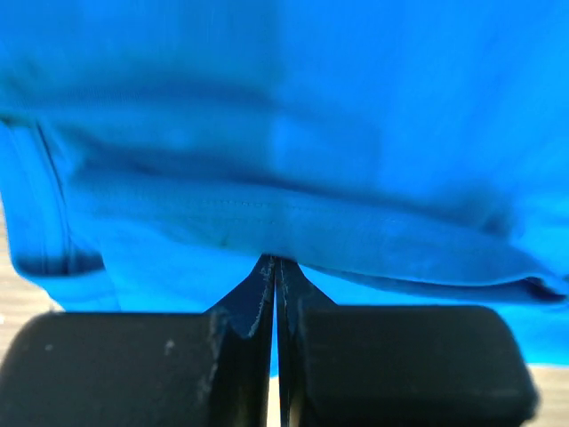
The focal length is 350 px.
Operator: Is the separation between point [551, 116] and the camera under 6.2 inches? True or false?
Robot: True
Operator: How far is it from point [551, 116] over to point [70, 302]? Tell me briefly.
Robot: That's roughly 8.5 inches.
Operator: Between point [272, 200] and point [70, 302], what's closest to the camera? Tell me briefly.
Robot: Looks like point [272, 200].
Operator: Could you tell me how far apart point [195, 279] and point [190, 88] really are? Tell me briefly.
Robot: About 3.4 inches, straight-line.
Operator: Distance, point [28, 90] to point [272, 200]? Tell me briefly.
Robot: Approximately 3.5 inches.
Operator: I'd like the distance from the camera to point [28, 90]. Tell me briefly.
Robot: It's roughly 4.5 inches from the lens.
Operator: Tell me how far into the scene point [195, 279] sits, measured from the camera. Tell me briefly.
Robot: Close to 6.3 inches.
